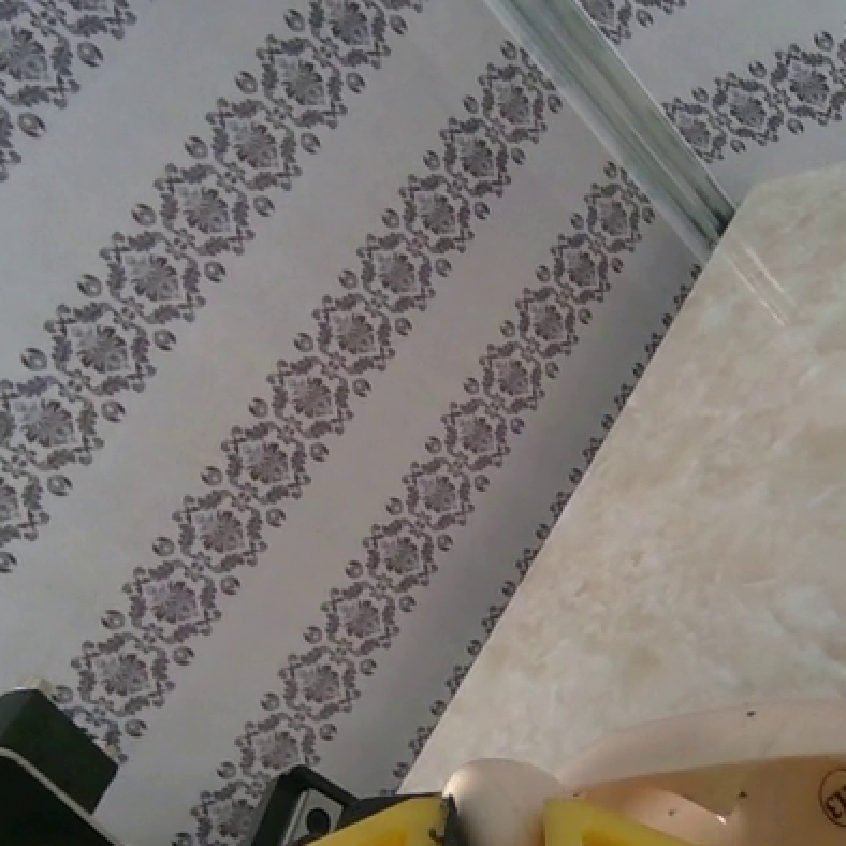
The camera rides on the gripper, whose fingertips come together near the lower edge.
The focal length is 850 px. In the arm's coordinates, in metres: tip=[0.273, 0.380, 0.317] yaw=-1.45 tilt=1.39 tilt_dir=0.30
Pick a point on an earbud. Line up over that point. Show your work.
Earbud: at (501, 795)
Where the gripper would land: (500, 843)
Offset right in the image ~ 0.004 m
Offset up in the image ~ 0.002 m
Image right, in the arm's axes = (cos(yaw), sin(yaw)) = (cos(-1.45), sin(-1.45)) = (0.121, -0.993)
Image up, in the arm's axes = (-sin(yaw), cos(yaw)) = (0.993, 0.121)
Move = offset right * image right + offset up * image up = 0.004 * (0.121, -0.993) + 0.002 * (0.993, 0.121) = (0.002, -0.004) m
Goal = tip + move = (0.273, 0.380) + (0.002, -0.004) = (0.275, 0.376) m
Length of the move = sqrt(0.002**2 + (-0.004)**2) = 0.004 m
Lined up already (within 0.02 m)? 0.004 < 0.02, so yes
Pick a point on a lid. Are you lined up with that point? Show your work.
Lid: at (817, 789)
Where the gripper would land: (500, 843)
Offset right in the image ~ 0.022 m
Offset up in the image ~ 0.014 m
Image right, in the arm's axes = (cos(yaw), sin(yaw)) = (cos(-1.45), sin(-1.45)) = (0.121, -0.993)
Image up, in the arm's axes = (-sin(yaw), cos(yaw)) = (0.993, 0.121)
Move = offset right * image right + offset up * image up = 0.022 * (0.121, -0.993) + 0.014 * (0.993, 0.121) = (0.017, -0.020) m
Goal = tip + move = (0.273, 0.380) + (0.017, -0.020) = (0.290, 0.360) m
Length of the move = sqrt(0.017**2 + (-0.020)**2) = 0.026 m
Lined up (within 0.02 m)? 0.026 >= 0.02, so no
